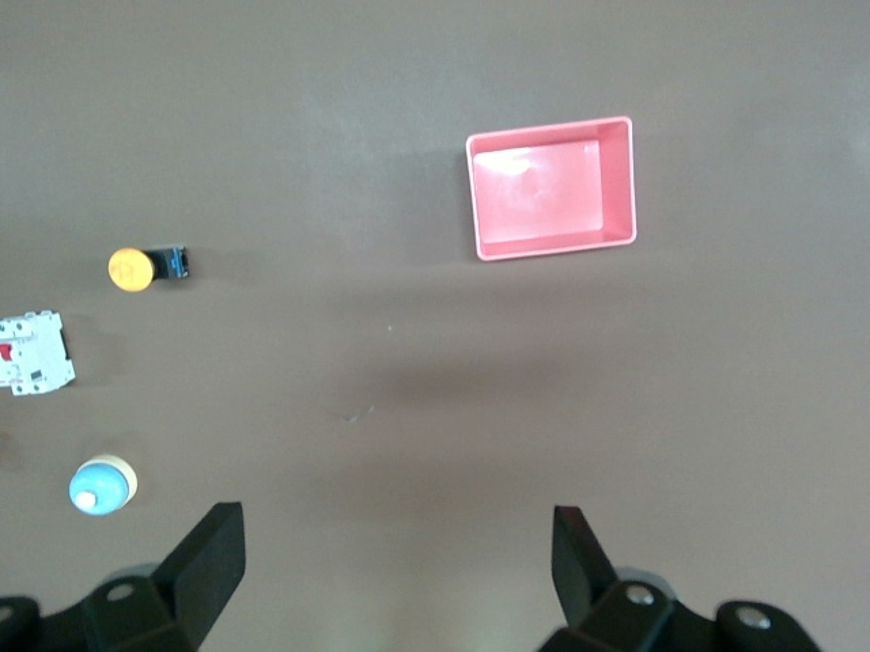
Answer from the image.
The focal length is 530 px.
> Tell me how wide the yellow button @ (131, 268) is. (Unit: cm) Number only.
4.1
